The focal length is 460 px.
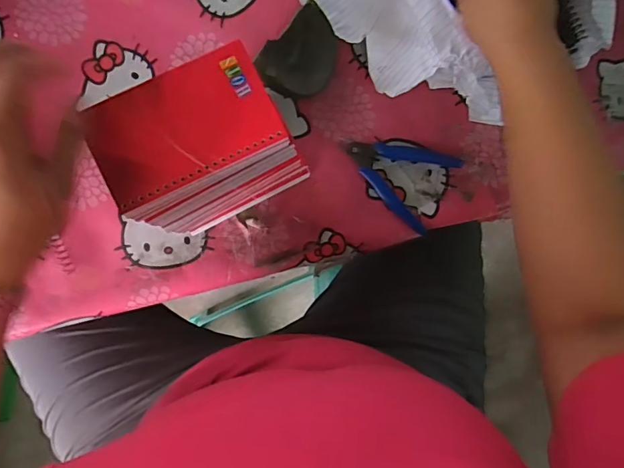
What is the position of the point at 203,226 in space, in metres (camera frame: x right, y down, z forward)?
(-0.107, -0.007, 0.453)

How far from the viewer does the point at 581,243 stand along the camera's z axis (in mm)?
298

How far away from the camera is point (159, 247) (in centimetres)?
45.0

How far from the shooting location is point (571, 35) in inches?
17.61

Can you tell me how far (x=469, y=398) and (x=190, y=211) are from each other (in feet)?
1.129

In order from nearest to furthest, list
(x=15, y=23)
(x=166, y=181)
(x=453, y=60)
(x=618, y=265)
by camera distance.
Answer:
(x=618, y=265) < (x=166, y=181) < (x=453, y=60) < (x=15, y=23)

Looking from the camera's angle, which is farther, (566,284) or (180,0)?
(180,0)

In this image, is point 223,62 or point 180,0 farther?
point 180,0

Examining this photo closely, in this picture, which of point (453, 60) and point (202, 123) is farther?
point (453, 60)

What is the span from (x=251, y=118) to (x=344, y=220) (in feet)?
0.538

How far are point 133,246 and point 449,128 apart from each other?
0.339 m

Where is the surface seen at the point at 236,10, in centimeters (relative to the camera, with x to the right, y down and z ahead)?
(-7.5, -22.3, 45.7)

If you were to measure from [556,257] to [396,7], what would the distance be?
0.268 metres

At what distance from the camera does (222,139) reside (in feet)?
1.094

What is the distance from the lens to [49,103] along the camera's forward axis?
257 mm

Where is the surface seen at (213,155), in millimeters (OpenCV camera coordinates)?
(-71, -57, 332)

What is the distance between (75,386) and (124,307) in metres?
0.113

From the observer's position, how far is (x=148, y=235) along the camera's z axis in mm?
449

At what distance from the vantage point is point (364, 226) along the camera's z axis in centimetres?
46.3

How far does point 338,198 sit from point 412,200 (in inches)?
3.00

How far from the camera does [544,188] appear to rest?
323 mm

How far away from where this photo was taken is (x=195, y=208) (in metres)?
0.388

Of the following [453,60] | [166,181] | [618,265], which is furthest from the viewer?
[453,60]
